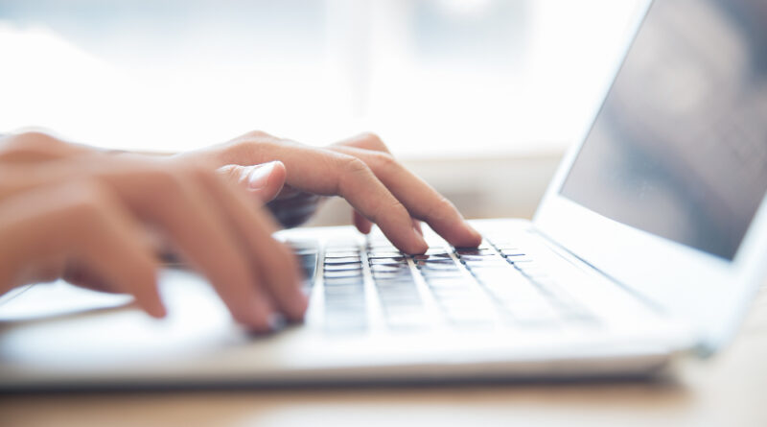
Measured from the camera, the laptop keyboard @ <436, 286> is 25.2 centimetres away.
